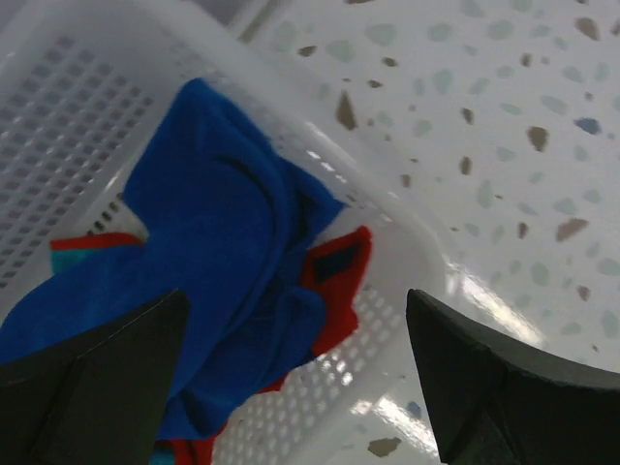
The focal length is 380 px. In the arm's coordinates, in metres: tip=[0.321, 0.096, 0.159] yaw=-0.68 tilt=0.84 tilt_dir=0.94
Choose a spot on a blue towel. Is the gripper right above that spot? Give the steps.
Blue towel: at (231, 213)
Where the gripper would land: (310, 270)
Offset right in the picture ≈ -0.047 m
Offset up in the picture ≈ 0.037 m
Picture right, in the arm's axes = (cos(yaw), sin(yaw)) = (cos(-0.68), sin(-0.68)) = (0.778, -0.629)
Picture up, in the arm's axes = (-sin(yaw), cos(yaw)) = (0.629, 0.778)
Move = offset right · picture right + offset up · picture up = -0.047 · (0.778, -0.629) + 0.037 · (0.629, 0.778) = (-0.013, 0.058) m
New position = tip + move = (0.321, 0.096) + (-0.013, 0.058) = (0.308, 0.154) m
Distance to move = √((-0.013)² + 0.058²) = 0.059 m
Lined up (within 0.02 m)? 0.059 ≥ 0.02, so no
